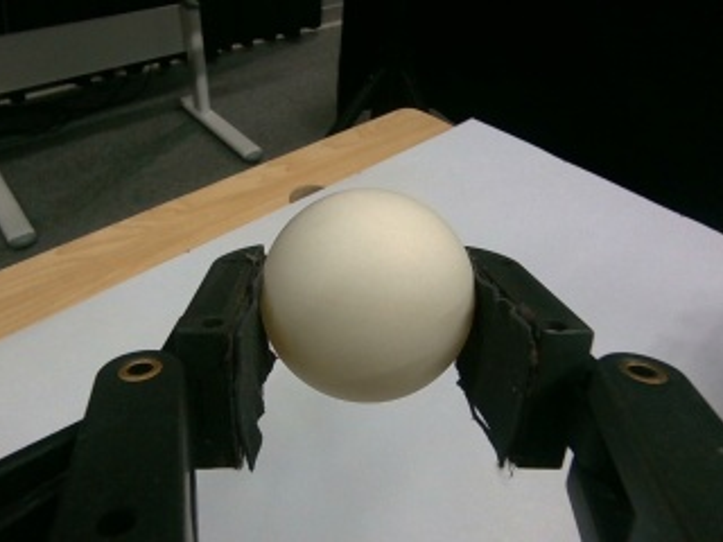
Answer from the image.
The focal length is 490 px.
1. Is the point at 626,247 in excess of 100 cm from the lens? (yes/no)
no
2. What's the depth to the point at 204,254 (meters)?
0.398
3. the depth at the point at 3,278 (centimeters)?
37.8
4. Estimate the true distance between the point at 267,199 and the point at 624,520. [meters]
0.460
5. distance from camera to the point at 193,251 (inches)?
15.7
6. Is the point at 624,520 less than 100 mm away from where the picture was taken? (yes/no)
yes
